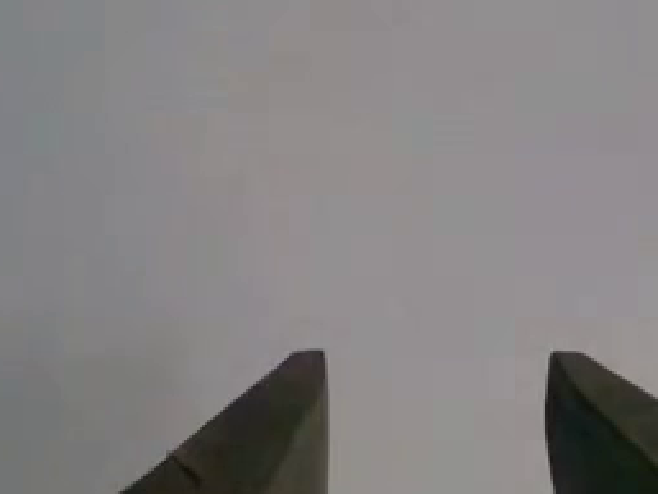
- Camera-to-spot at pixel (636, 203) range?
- 241 mm.
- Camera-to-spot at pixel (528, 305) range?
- 228 mm.
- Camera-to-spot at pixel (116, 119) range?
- 193 mm.
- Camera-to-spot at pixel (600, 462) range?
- 83 mm.
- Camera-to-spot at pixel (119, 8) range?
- 193 mm.
